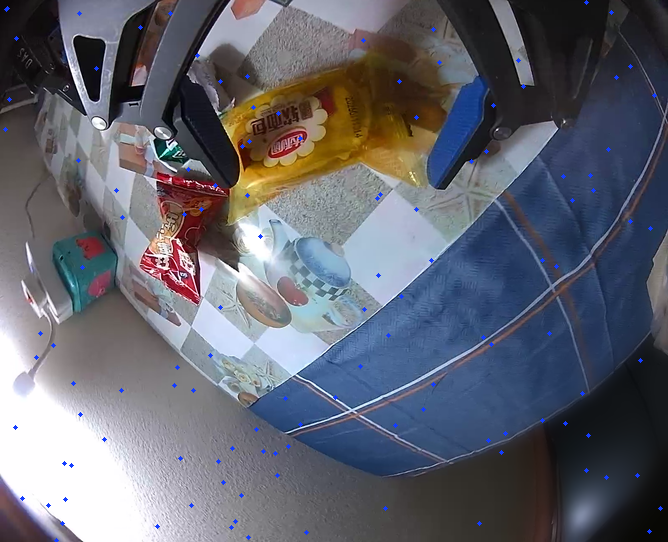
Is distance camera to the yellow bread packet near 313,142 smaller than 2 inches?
No.
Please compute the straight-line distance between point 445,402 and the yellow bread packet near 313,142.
~9.8 inches.
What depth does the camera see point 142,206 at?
~8.0 inches.
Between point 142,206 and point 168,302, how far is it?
~4.6 inches.
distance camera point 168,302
~9.9 inches.
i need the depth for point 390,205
~5.8 inches.
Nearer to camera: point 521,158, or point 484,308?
Point 521,158.
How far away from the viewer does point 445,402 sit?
~8.0 inches.
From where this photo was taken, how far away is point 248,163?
~4.3 inches.
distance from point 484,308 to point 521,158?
~4.1 inches.
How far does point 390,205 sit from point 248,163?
~3.3 inches.
